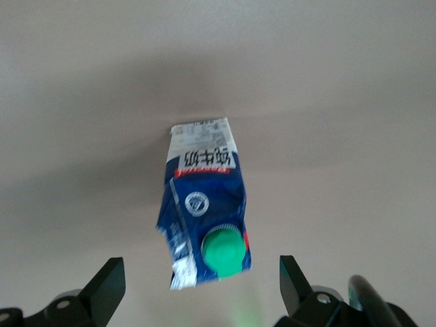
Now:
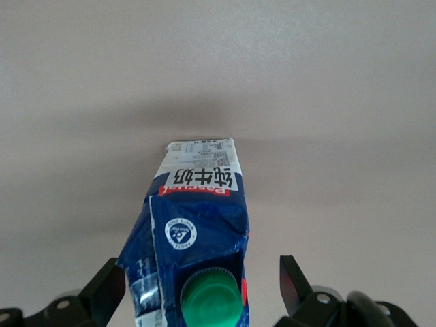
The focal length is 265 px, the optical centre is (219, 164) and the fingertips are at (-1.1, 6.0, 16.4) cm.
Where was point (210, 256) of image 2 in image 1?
[219, 218]
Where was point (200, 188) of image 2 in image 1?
[206, 169]
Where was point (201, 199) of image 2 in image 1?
[209, 178]
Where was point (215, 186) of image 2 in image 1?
[217, 165]
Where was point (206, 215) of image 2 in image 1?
[213, 190]
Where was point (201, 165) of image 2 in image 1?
[204, 146]
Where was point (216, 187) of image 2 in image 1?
[218, 166]
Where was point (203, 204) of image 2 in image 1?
[210, 181]
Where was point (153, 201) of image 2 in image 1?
[174, 182]
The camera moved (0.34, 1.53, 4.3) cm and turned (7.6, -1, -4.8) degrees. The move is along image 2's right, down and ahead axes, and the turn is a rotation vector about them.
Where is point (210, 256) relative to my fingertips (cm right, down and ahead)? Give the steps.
Match in image 1: (219, 218)
Lens distortion: small
With the camera's turn undone = (219, 218) rotated by (-7.6, 1, 4.8) degrees = (218, 256)
Parallax in x = 218 - 210 = 8 px, too small to triangulate
Estimated depth ≈ 13.2 cm
Right of the camera = (x - centre x) · depth / focal length = (210 - 219) · 13.2 / 265 = -0.4 cm
Down from the camera = (y - centre y) · depth / focal length = (256 - 164) · 13.2 / 265 = 4.6 cm
Offset = (right, down, depth) - fingertips = (-0.4, 4.6, 13.2) - (-1.1, 6.0, 16.4) = (0.7, -1.4, -3.2) cm
Between the fingers? maybe
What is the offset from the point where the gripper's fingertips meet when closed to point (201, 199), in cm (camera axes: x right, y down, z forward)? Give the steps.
Match in image 1: (209, 178)
Lens distortion: small, but the shift is too small to rely on once the turn is undone
Estimated depth ≈ 15.7 cm
Right of the camera = (x - centre x) · depth / focal length = (201 - 219) · 15.7 / 265 = -1.1 cm
Down from the camera = (y - centre y) · depth / focal length = (199 - 164) · 15.7 / 265 = 2.1 cm
Offset = (right, down, depth) - fingertips = (-1.1, 2.1, 15.7) - (-1.1, 6.0, 16.4) = (0.0, -3.9, -0.7) cm
Between the fingers? no
